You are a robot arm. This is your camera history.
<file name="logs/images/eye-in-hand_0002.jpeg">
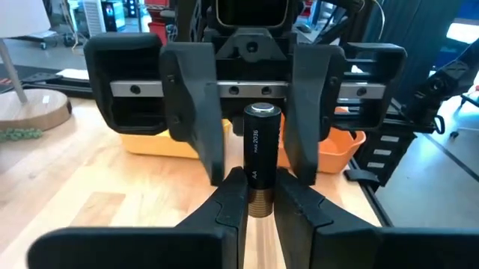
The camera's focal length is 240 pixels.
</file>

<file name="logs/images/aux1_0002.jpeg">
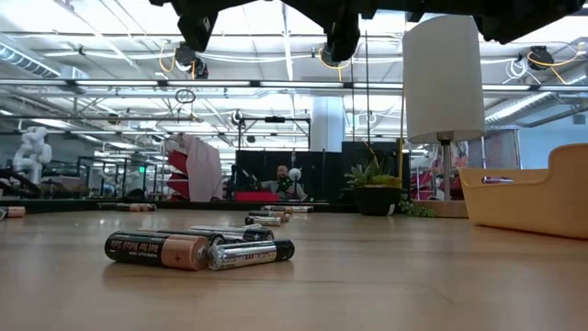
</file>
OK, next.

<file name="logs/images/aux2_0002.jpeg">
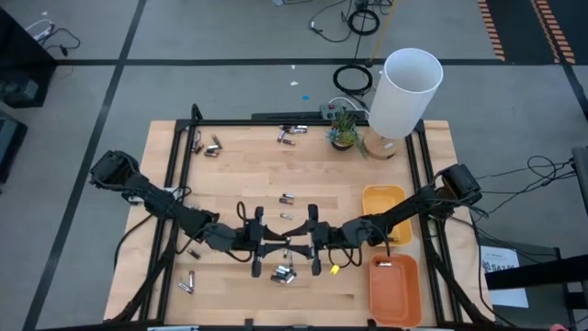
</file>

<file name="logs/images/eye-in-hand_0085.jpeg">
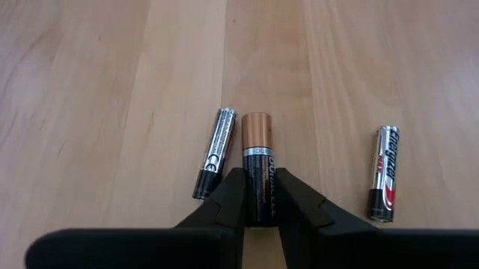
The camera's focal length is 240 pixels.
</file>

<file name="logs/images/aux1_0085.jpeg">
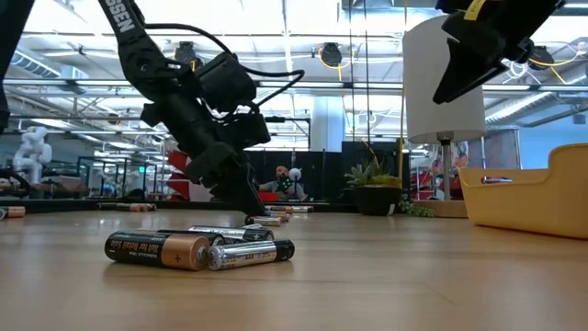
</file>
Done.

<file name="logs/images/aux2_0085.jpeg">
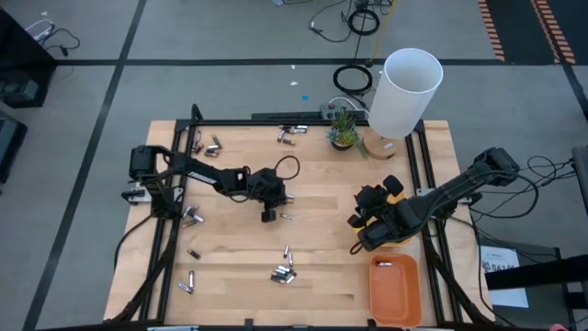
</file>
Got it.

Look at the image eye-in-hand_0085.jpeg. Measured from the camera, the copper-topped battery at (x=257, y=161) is 0.096 m away.
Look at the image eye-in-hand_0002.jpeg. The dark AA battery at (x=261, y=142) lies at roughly 0.094 m from the camera.
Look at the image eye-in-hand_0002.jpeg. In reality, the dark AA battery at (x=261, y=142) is 0.014 m wide.
